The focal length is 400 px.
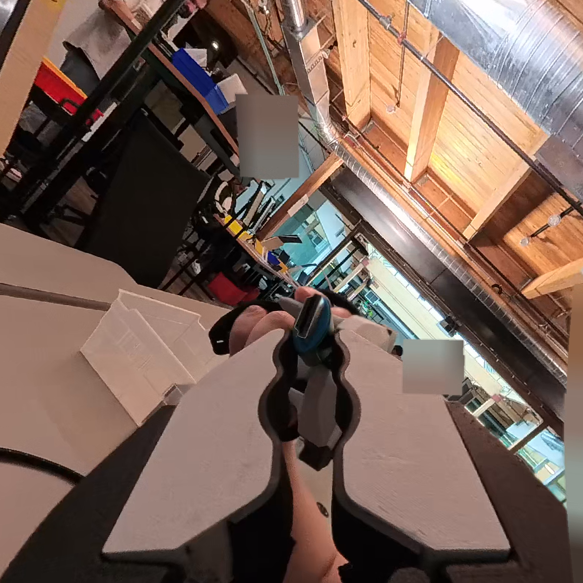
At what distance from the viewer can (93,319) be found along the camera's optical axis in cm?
64.4

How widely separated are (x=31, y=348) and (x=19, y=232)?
306 mm

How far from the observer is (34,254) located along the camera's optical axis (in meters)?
0.679

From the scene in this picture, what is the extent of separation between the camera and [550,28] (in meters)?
2.222

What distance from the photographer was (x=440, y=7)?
259.6 centimetres

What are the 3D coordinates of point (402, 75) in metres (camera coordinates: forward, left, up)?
(5.271, -1.366, 2.481)

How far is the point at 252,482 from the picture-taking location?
2.76 inches

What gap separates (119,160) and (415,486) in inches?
42.51

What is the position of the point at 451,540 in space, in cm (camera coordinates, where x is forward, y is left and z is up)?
(5.7, -2.6, -4.1)

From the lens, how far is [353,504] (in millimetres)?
64

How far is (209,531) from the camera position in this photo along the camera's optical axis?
0.200 ft

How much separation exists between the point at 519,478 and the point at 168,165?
1.234 meters

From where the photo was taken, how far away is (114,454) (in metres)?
0.079

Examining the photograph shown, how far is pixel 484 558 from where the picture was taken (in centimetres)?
5.4

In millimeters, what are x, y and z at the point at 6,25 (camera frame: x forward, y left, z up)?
(406, 239, 216)
